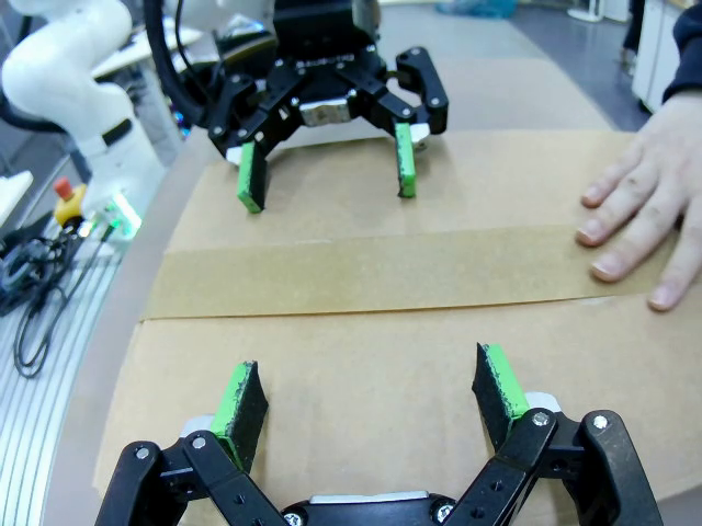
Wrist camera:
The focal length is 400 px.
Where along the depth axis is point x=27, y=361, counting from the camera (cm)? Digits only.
48.7

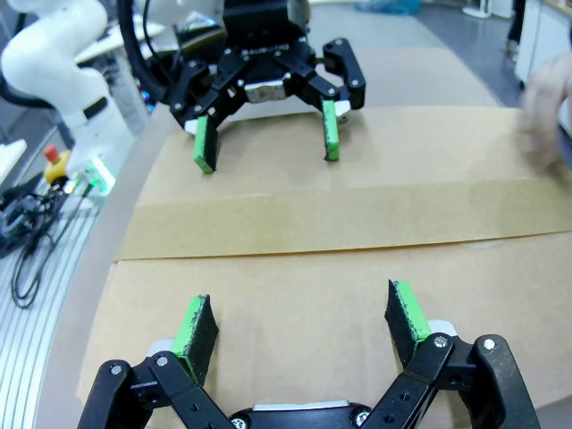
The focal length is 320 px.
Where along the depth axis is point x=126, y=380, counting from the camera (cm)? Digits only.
8.3

